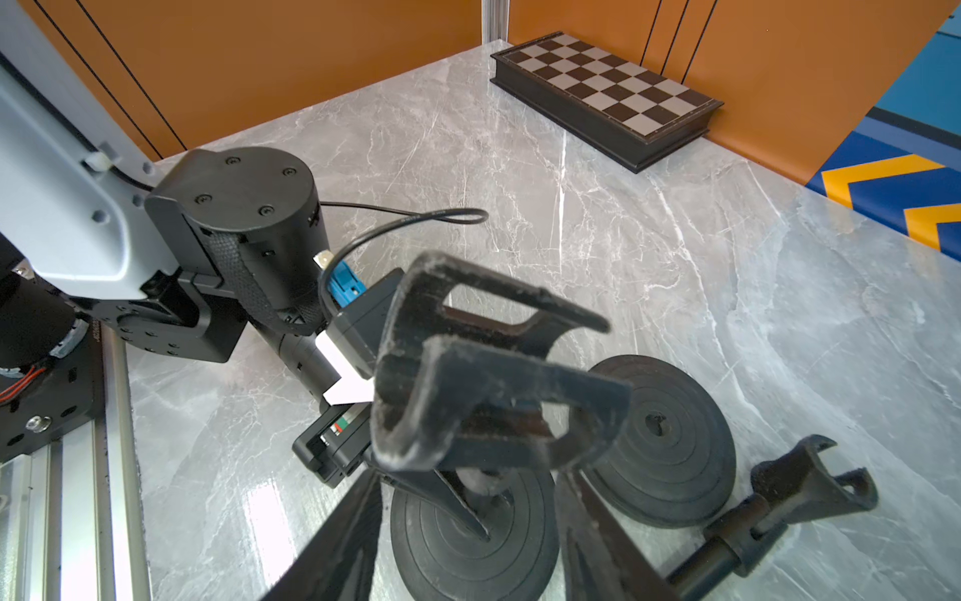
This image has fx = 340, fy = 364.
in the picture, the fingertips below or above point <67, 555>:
Above
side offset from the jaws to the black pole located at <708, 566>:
Right by 0.14 meters
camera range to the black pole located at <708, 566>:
0.19 meters
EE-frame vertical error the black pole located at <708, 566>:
Down by 0.13 meters
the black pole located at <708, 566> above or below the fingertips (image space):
Below
